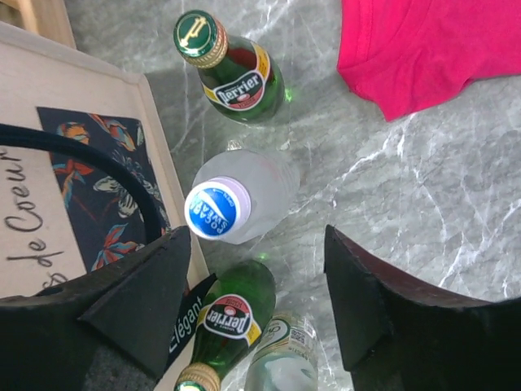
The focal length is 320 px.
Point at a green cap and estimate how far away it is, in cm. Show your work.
Pixel: (199, 36)
Edges: (182, 56), (217, 21)
Apparent size = sqrt((217 - 182)^2 + (56 - 21)^2) = 49 px
Real size ≈ 2.6 cm
Distance = focal length * real size / apparent size = 320 * 2.6 / 49 = 17.0 cm
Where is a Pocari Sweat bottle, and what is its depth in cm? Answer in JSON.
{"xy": [241, 195], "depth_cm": 16.3}
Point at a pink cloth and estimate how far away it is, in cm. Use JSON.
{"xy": [411, 53], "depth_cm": 30.9}
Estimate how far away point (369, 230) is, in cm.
35.3
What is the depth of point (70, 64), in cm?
26.4
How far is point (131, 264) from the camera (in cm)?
9.6
